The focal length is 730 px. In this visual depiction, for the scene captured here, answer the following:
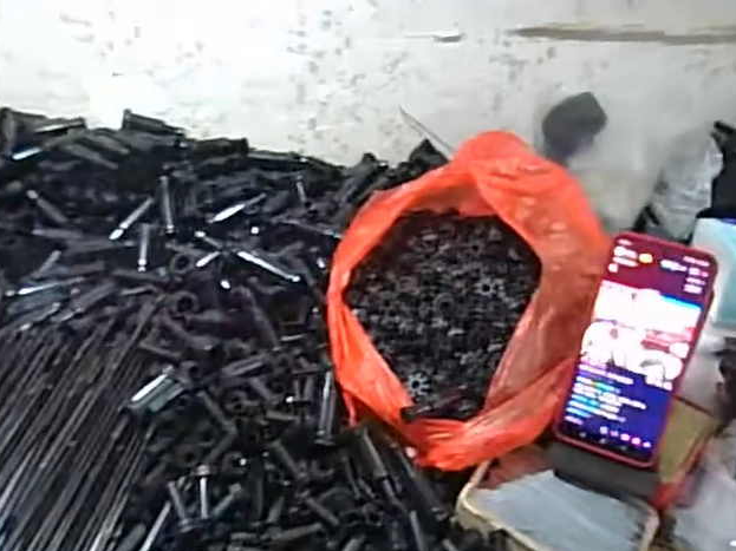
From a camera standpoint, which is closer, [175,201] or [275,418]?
[275,418]

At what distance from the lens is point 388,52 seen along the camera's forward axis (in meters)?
0.80

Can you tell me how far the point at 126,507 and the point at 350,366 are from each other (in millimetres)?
189

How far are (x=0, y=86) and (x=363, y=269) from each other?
0.48 m

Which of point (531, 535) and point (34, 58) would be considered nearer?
point (531, 535)

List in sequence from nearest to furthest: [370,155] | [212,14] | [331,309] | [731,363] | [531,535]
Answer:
1. [531,535]
2. [331,309]
3. [731,363]
4. [212,14]
5. [370,155]

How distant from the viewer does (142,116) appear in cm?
83.3

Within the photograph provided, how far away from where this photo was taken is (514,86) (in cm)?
82.3

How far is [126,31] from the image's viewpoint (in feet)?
2.55

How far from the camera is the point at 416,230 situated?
672 millimetres

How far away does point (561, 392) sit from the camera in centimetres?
55.2

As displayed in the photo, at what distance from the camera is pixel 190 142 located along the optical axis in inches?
32.98

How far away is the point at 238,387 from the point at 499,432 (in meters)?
0.20

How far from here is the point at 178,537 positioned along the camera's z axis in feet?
1.65

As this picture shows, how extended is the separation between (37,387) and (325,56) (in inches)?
18.06

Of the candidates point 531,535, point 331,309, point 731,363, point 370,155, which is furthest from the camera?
point 370,155

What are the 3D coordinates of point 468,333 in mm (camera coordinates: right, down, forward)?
(83, 48, 594)

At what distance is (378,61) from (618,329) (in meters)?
0.43

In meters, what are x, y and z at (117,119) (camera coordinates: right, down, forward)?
(-0.282, -0.175, 0.822)

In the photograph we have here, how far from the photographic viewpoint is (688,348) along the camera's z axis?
522mm

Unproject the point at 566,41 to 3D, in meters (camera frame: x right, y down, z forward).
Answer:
(0.217, -0.256, 0.791)

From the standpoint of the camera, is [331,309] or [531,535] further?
[331,309]

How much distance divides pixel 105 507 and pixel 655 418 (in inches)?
15.72
